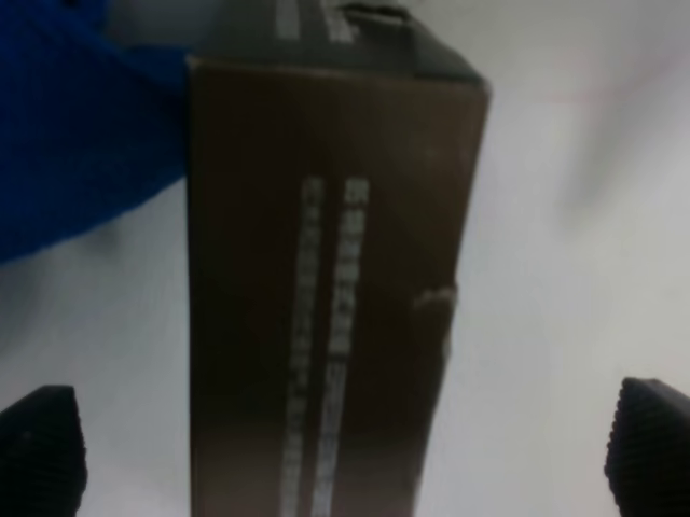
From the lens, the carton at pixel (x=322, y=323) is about 78 millimetres away.
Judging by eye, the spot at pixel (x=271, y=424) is 84 millimetres from the camera.
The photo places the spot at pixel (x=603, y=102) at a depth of 138 millimetres.
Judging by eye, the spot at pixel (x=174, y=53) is 119 millimetres from the camera.
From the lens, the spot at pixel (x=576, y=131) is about 140 millimetres away.
